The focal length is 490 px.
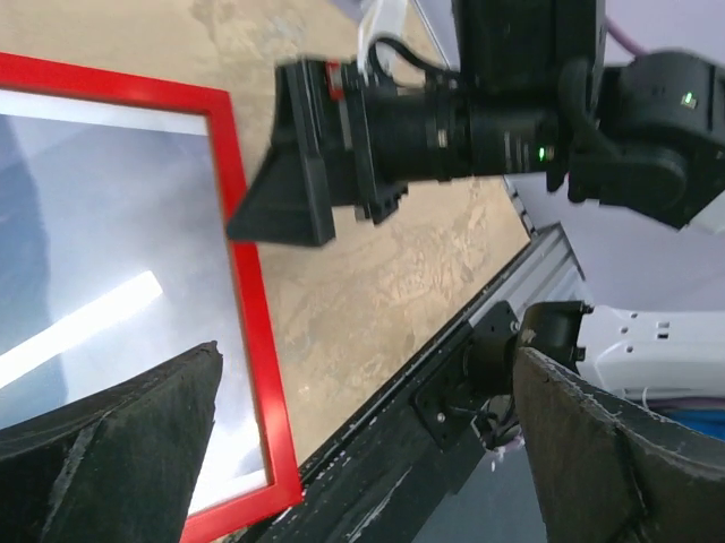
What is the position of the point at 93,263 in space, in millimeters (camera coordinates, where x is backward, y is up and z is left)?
(-341, 6, 182)

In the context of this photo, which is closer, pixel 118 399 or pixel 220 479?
pixel 118 399

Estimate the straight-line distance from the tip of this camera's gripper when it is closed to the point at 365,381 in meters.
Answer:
0.312

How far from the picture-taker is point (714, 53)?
1.626 ft

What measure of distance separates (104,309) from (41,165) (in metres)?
0.104

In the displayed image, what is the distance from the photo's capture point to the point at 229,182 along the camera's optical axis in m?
0.405

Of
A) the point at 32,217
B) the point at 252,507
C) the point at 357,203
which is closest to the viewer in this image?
the point at 357,203

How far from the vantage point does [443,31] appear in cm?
66.2

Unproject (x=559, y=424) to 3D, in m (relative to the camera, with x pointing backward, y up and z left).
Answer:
(-0.104, -0.034, -0.043)

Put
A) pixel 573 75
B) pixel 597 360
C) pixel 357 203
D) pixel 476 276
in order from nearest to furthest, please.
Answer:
pixel 573 75 < pixel 357 203 < pixel 597 360 < pixel 476 276

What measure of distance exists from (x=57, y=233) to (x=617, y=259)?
0.666 m

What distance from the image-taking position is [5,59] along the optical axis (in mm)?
330

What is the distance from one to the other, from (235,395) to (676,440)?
13.42 inches

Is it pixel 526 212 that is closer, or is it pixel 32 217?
pixel 32 217

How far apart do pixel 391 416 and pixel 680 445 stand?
15.94 inches

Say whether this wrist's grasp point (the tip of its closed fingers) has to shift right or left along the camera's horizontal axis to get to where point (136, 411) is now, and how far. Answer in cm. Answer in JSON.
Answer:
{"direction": "left", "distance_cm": 4.6}

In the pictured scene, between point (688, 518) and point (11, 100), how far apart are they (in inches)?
16.24

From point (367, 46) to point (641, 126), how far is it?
0.157 m

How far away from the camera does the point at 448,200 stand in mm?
578

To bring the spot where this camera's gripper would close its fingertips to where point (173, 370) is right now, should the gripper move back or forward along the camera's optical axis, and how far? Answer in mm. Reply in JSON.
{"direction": "back", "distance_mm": 30}

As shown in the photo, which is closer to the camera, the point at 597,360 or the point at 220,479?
the point at 220,479

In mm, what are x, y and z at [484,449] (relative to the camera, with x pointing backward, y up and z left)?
(-521, -195, -134)

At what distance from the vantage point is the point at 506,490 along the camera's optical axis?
52.9 centimetres

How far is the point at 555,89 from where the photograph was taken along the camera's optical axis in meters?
0.232

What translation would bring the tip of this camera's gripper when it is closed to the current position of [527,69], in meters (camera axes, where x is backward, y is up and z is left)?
(-0.079, 0.122, -0.077)

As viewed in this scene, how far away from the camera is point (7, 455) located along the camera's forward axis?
0.070 m

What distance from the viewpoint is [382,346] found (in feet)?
1.548
